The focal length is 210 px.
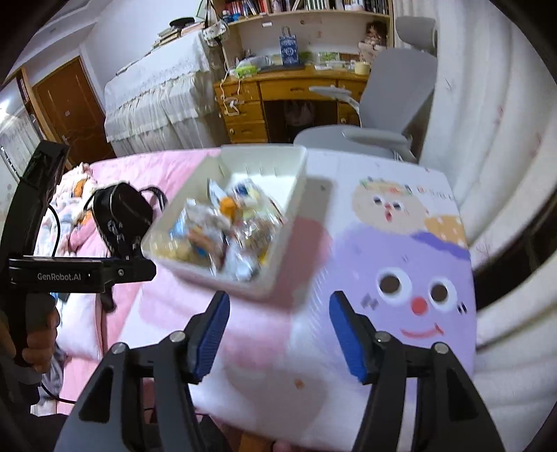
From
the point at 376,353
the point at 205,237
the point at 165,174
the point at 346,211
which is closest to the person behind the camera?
the point at 376,353

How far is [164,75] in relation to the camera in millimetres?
1125

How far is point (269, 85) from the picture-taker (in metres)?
1.084

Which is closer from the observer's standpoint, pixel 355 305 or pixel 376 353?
pixel 376 353

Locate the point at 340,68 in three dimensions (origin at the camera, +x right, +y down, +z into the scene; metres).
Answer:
(0.407, -1.138, 1.034)

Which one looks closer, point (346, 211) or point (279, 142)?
point (346, 211)

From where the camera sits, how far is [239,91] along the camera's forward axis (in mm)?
1155

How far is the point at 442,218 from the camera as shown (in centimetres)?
37.1

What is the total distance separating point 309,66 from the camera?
113.2 centimetres

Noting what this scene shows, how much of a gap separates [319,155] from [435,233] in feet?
1.175

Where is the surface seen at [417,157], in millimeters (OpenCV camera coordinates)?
(525, -312, 645)

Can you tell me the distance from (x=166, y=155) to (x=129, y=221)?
21.34 inches

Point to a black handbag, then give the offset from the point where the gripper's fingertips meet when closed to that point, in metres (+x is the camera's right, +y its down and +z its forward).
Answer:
[118,216], offset (-0.520, -0.112, 0.416)

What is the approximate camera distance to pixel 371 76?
744mm

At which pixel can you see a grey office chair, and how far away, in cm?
[393, 104], 63.8 cm

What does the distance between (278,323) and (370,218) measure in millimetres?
266

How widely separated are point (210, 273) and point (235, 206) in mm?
174

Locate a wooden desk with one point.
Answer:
[276, 100]

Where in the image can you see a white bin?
(296,195)

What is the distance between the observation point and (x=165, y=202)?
73.3cm

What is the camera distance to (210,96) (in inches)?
49.73
